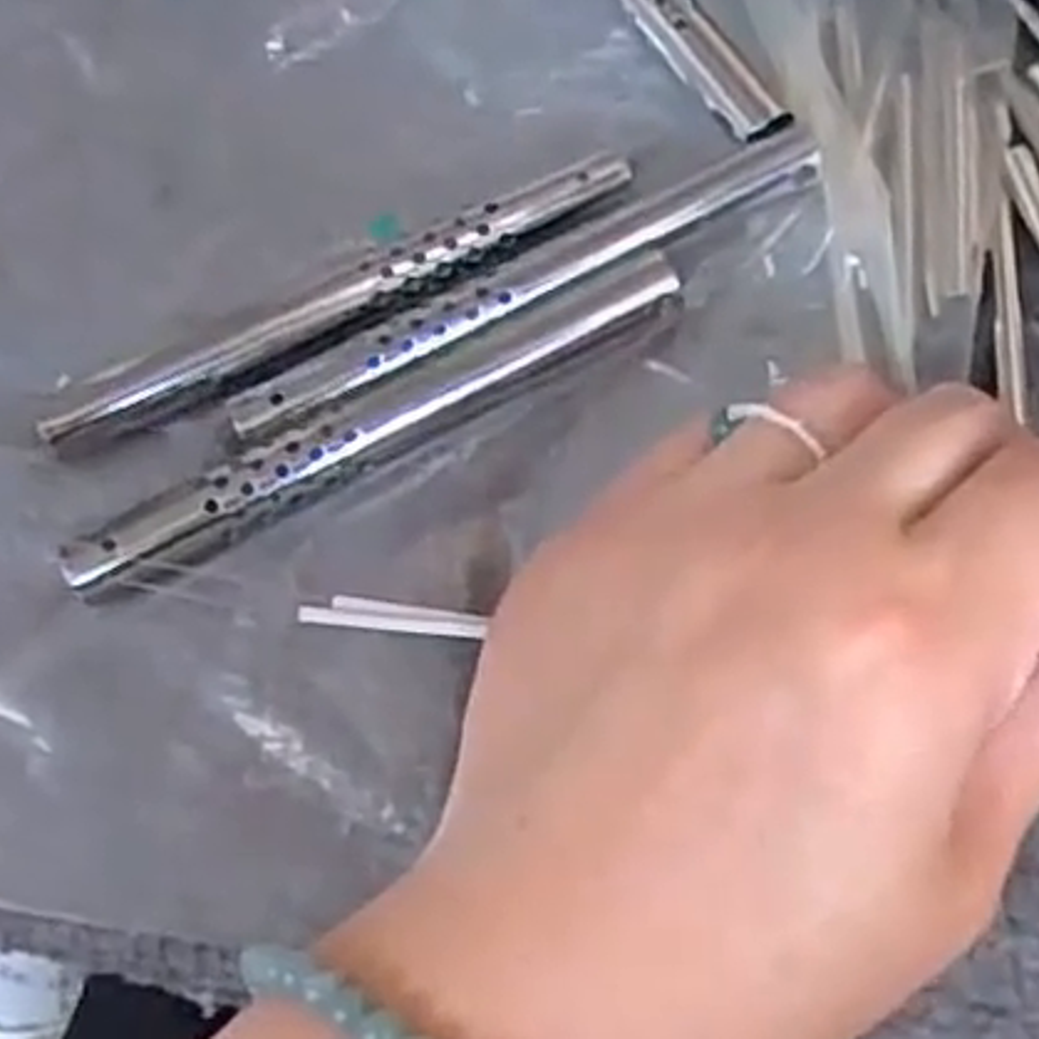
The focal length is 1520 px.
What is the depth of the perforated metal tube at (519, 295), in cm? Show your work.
Opposite edges: (227, 424), (812, 143)
True span ≈ 11.1 cm
Apparent span = √((812 - 227)² + (424 - 143)²) = 649 px
Distance from the camera = focal length · true span / apparent span = 1520 · 11.1 / 649 = 26.0 cm
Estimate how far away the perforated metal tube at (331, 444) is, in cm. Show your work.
Opposite edges: (65, 584), (681, 277)
True span ≈ 11.4 cm
Apparent span = √((681 - 65)² + (584 - 277)²) = 688 px
Distance from the camera = focal length · true span / apparent span = 1520 · 11.4 / 688 = 25.2 cm
